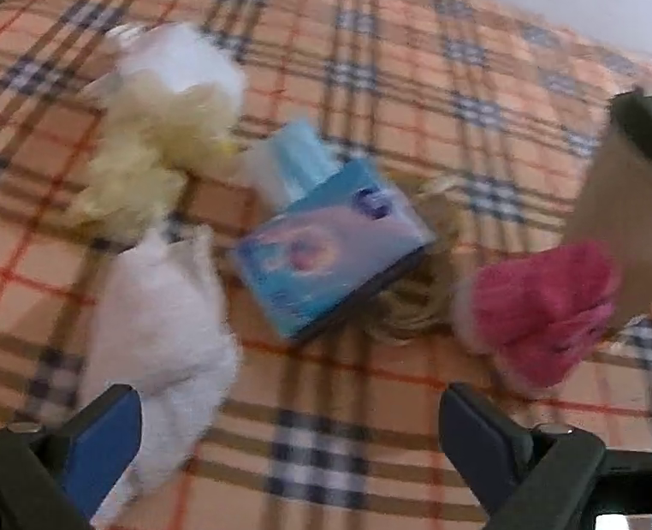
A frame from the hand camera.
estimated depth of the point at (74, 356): 24.2 cm
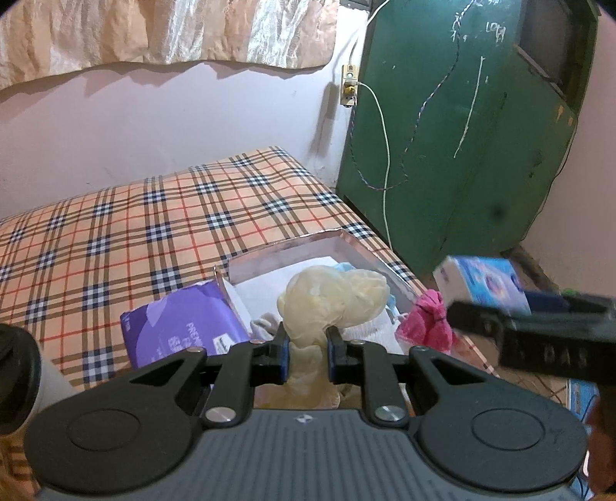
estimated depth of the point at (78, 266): 30.6 cm
